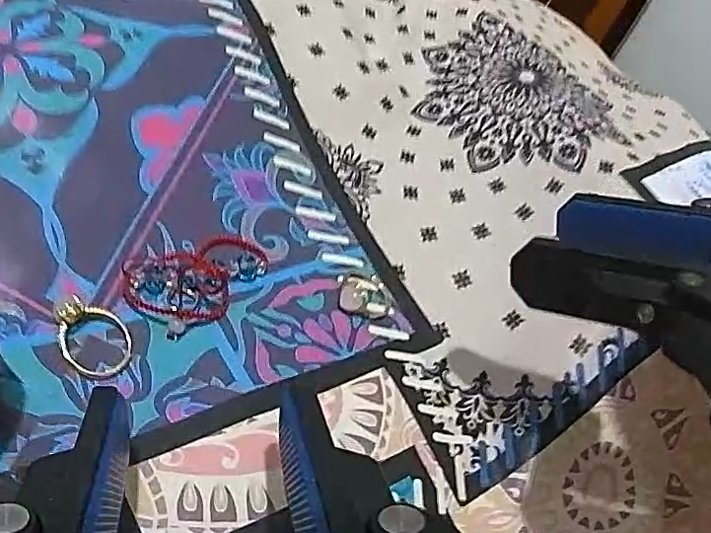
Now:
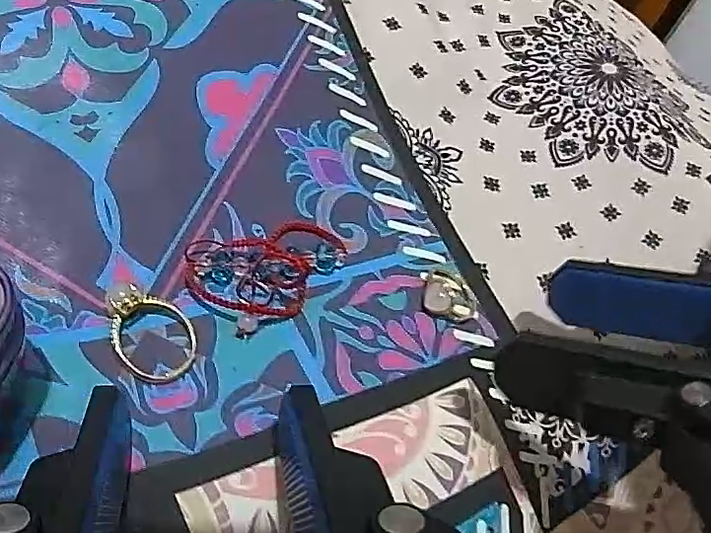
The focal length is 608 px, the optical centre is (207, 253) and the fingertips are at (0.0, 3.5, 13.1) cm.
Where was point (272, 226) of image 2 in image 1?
[200, 241]
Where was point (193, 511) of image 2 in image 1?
[131, 485]
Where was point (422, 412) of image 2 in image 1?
[336, 398]
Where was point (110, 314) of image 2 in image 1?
[58, 322]
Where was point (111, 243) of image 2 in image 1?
[58, 261]
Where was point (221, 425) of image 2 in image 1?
[154, 413]
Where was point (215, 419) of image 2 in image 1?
[148, 408]
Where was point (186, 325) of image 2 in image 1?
[123, 329]
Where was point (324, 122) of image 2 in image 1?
[249, 146]
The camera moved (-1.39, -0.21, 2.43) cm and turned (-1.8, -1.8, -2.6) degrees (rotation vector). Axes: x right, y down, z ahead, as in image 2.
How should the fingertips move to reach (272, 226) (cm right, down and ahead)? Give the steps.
Same point in image 1: (200, 241)
Lens distortion: small
With the camera's turn undone = (200, 241) rotated by (1.8, 1.8, 2.6) degrees = (220, 222)
Parallax in x = 220 − 272 = -52 px
Pixels from centre = 220 − 207 = 13 px
Depth = (focal length × move right − pixels from centre × move ahead) ÷ parallax = (608 × (-1.39) − 13 × 2.43) ÷ (-52) = (-845.12 − 31.59) ÷ (-52) = -876.71 ÷ (-52) = 16.9 cm
Right of the camera = (x − centre x) × depth ÷ focal length = (272 − 207) × 16.9 ÷ 608 = 1.8 cm
Down from the camera = (y − centre y) × depth ÷ focal length = (226 − 253) × 16.9 ÷ 608 = -0.8 cm
Offset = (right, down, depth) − fingertips = (1.8, -0.8, 16.9) − (0.0, 3.5, 13.1) = (1.8, -4.3, 3.8) cm
Between the fingers? no
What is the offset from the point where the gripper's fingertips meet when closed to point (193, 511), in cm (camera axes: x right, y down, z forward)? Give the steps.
Same point in image 1: (131, 485)
Lens distortion: too large to triangulate
Depth ≈ 11.9 cm
Right of the camera ≈ -0.3 cm
Down from the camera ≈ 5.4 cm
Offset = (right, down, depth) − fingertips = (-0.3, 5.4, 11.9) − (0.0, 3.5, 13.1) = (-0.3, 1.9, -1.2) cm
Between the fingers? maybe
